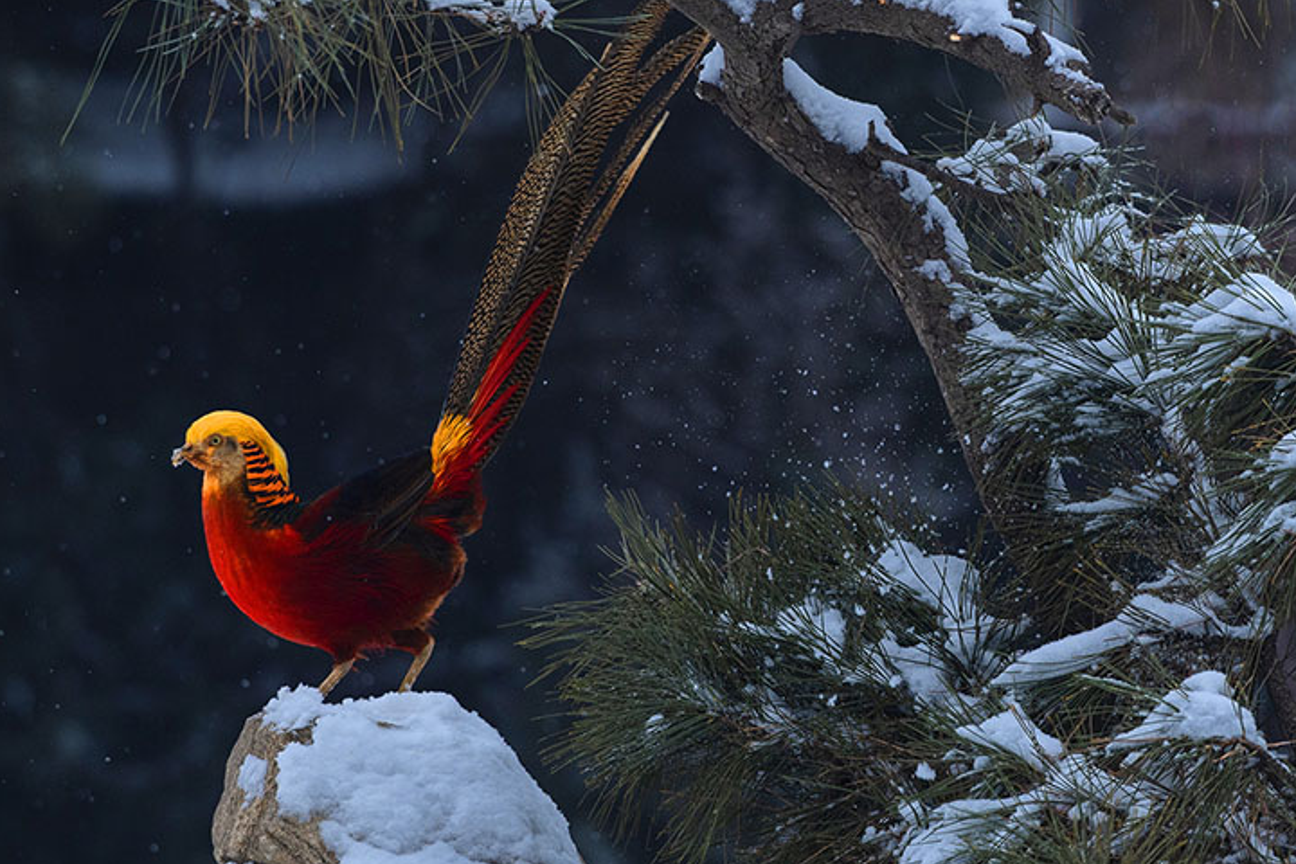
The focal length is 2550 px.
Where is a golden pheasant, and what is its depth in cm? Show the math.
Location: (436, 490)
Edge pixels: (274, 630), (690, 31)
Span in pixels = sqrt((690 - 274)**2 + (630 - 31)**2) = 729 px
Real span ~ 80.0 cm
Distance from the camera = focal length * real span / span in pixels = 2550 * 80.0 / 729 = 279.8 cm
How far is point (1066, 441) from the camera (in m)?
2.607
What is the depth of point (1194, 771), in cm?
213.9
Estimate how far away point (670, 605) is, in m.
2.759
